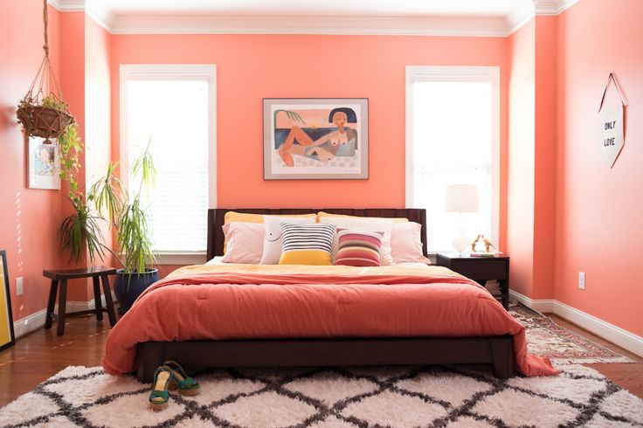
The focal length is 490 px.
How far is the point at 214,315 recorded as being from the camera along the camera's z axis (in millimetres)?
2756

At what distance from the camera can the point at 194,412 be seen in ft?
7.88

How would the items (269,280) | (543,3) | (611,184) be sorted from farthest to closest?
1. (543,3)
2. (611,184)
3. (269,280)

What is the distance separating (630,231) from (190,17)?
4382mm

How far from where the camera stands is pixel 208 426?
7.39 ft

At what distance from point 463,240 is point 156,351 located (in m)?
3.18

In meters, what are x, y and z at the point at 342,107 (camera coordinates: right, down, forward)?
(0.21, -1.09, 5.07)

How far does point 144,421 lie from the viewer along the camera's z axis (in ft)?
7.58

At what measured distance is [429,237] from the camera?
521 centimetres

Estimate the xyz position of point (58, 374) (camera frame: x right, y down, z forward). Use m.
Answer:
(-1.58, 0.96, 2.95)

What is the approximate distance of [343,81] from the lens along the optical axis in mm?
5113

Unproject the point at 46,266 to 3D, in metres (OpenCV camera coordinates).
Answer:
(-2.37, 0.46, 4.25)

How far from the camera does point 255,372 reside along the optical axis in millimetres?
2936

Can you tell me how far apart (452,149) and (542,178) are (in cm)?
96

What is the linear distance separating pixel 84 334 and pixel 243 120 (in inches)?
98.1

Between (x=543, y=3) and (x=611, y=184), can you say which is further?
(x=543, y=3)

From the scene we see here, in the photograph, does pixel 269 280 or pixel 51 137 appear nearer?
pixel 269 280

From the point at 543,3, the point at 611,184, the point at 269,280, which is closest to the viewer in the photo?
the point at 269,280

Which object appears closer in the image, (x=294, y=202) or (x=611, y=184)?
(x=611, y=184)

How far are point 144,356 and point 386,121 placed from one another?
11.2 feet

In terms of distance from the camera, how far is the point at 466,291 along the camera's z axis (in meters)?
2.88

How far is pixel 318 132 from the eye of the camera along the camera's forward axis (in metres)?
5.07

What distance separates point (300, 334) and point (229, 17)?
11.7ft
